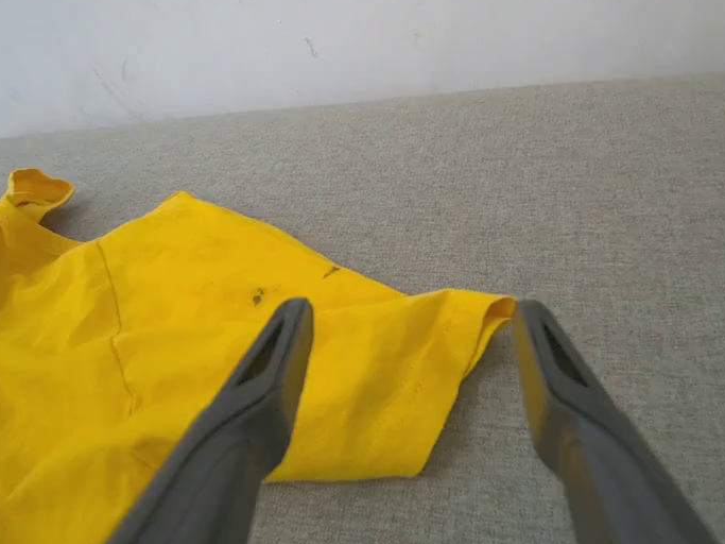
**Question:** Determine whether the spot at pixel 147,26 is positioned at a distance of less than 50 in from the camera. Yes or no?
**Answer:** Yes

**Question:** What distance separates the spot at pixel 108,446 from the camera? Tell me briefly.
**Answer:** Its depth is about 7.8 in.

**Question:** Less than 9.9 in from the camera: is that where the spot at pixel 16,23 is? Yes or no?
**Answer:** No

**Question:** How far away does the spot at pixel 41,439 sit from the point where this was shot? Tell me briefly.
**Answer:** 8.4 in or so.

**Question:** Estimate the camera's range to the spot at pixel 42,128. Tell me briefly.
**Answer:** Close to 27.4 in.

